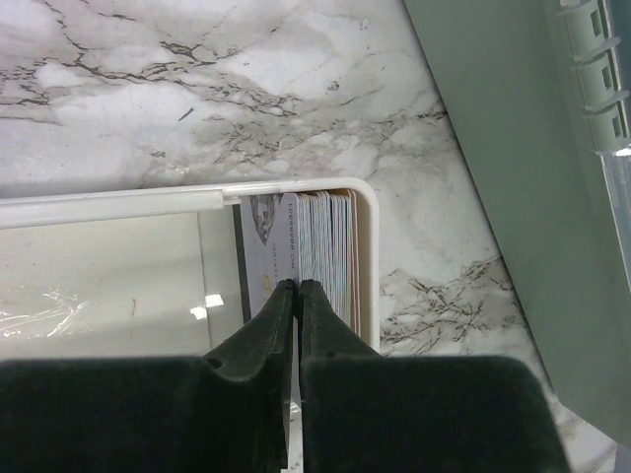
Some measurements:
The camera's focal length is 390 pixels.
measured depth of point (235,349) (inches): 3.3
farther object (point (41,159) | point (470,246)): point (470,246)
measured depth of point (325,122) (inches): 8.5
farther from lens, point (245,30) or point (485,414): point (245,30)
